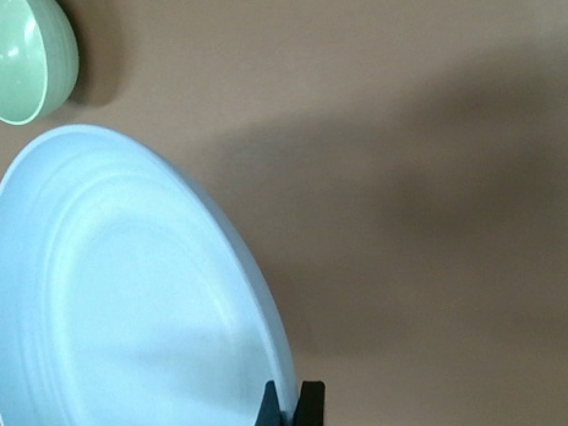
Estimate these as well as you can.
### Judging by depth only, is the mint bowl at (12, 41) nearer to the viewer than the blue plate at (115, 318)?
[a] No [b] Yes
a

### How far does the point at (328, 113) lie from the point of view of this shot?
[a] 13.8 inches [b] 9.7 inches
a

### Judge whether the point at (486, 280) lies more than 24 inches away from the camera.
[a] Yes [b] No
b

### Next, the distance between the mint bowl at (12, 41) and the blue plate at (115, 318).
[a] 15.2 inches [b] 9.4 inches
a

